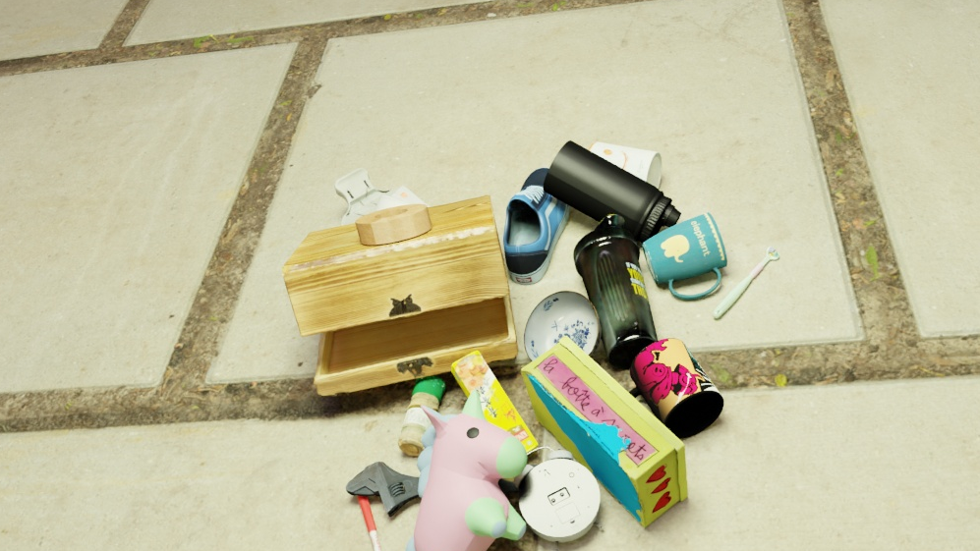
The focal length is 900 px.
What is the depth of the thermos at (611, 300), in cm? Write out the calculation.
Edges: (599, 223), (641, 350)
Actual span parallel to the image plane ≈ 18.6 cm
Apparent span = √((641 − 599)² + (350 − 223)²) = 134 px
Depth = focal length × actual span / apparent span = 900 × 18.6 / 134 = 124.9 cm
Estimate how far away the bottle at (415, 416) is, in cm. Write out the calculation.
Edges: (435, 376), (404, 455)
Actual span parallel to the image plane ≈ 11.1 cm
Apparent span = √((435 − 404)² + (455 − 376)²) = 85 px
Depth = focal length × actual span / apparent span = 900 × 11.1 / 85 = 117.5 cm
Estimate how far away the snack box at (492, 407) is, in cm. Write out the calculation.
Edges: (465, 355), (528, 453)
Actual span parallel to the image plane ≈ 14.8 cm
Apparent span = √((528 − 465)² + (453 − 355)²) = 117 px
Depth = focal length × actual span / apparent span = 900 × 14.8 / 117 = 113.8 cm
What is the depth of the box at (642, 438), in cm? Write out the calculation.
Edges: (537, 357), (683, 500)
Actual span parallel to the image plane ≈ 24.5 cm
Apparent span = √((683 − 537)² + (500 − 357)²) = 204 px
Depth = focal length × actual span / apparent span = 900 × 24.5 / 204 = 108.1 cm
